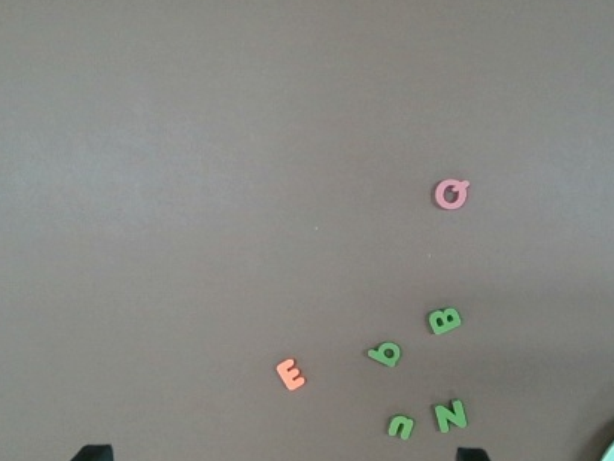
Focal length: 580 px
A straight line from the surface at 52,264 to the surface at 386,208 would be 0.366 m long.
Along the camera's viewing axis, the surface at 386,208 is 0.625 m out.
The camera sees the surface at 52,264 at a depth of 0.627 m.
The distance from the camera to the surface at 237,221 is 0.626 m.
